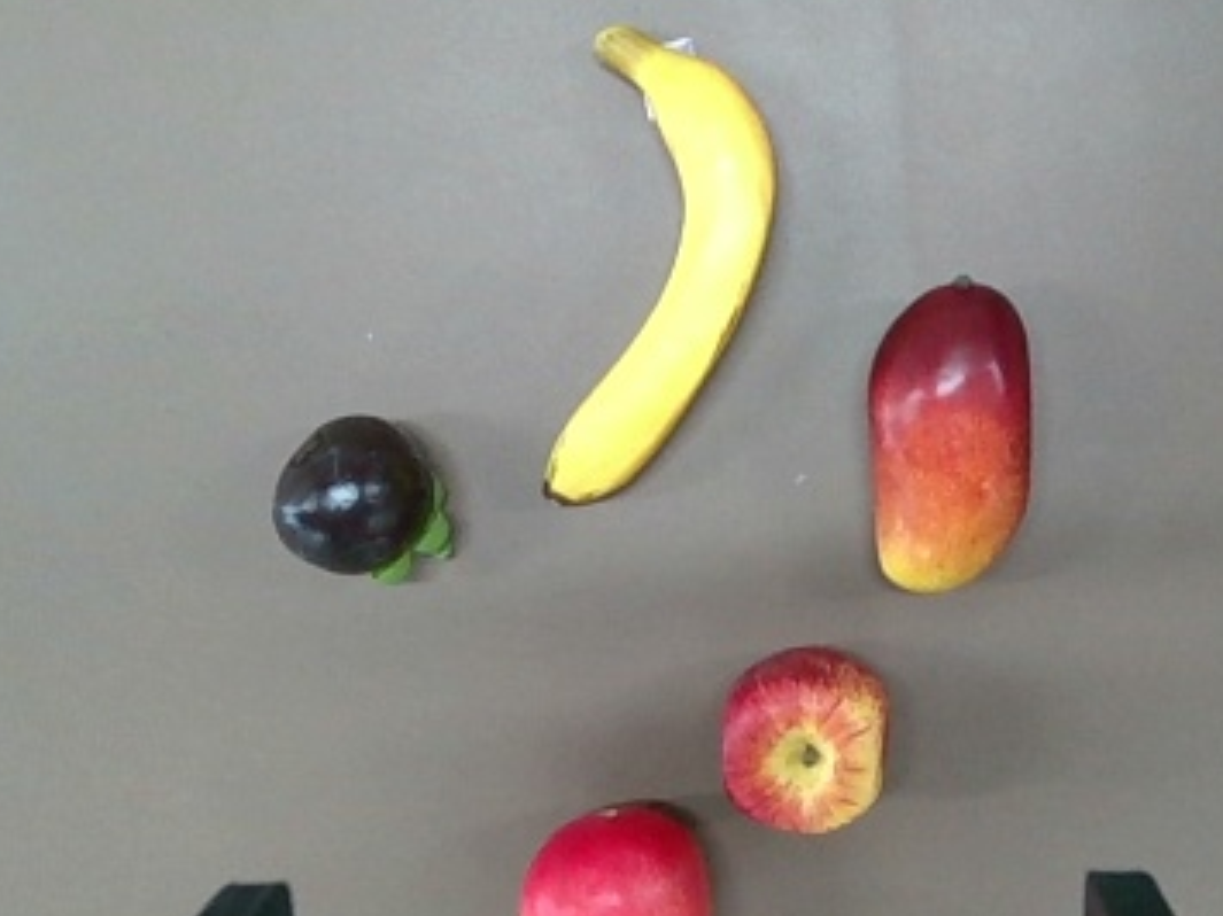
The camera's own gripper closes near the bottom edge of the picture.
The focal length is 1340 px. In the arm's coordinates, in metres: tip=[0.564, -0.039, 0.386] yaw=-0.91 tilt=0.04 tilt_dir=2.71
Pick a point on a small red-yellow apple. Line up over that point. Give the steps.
Small red-yellow apple: at (804, 738)
Where the gripper would land: (791, 453)
Offset right in the image ≈ 0.005 m
Offset up in the image ≈ -0.101 m
Image right, in the arm's axes = (cos(yaw), sin(yaw)) = (cos(-0.91), sin(-0.91)) = (0.614, -0.790)
Image up, in the arm's axes = (-sin(yaw), cos(yaw)) = (0.790, 0.614)
Move = offset right * image right + offset up * image up = 0.005 * (0.614, -0.790) + (-0.101) * (0.790, 0.614) = (-0.077, -0.066) m
Target = tip + move = (0.564, -0.039) + (-0.077, -0.066) = (0.487, -0.105) m
Length of the move = sqrt((-0.077)^2 + (-0.066)^2) = 0.101 m
Lined up already (within 0.02 m)? 0.101 >= 0.02, so no
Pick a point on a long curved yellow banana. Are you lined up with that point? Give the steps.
Long curved yellow banana: at (687, 273)
Where the gripper would land: (791, 453)
Offset right in the image ≈ -0.039 m
Offset up in the image ≈ 0.075 m
Image right, in the arm's axes = (cos(yaw), sin(yaw)) = (cos(-0.91), sin(-0.91)) = (0.614, -0.790)
Image up, in the arm's axes = (-sin(yaw), cos(yaw)) = (0.790, 0.614)
Move = offset right * image right + offset up * image up = -0.039 * (0.614, -0.790) + 0.075 * (0.790, 0.614) = (0.035, 0.077) m
Target = tip + move = (0.564, -0.039) + (0.035, 0.077) = (0.599, 0.038) m
Length of the move = sqrt(0.035^2 + 0.077^2) = 0.085 m
Lined up (within 0.02 m)? 0.085 >= 0.02, so no
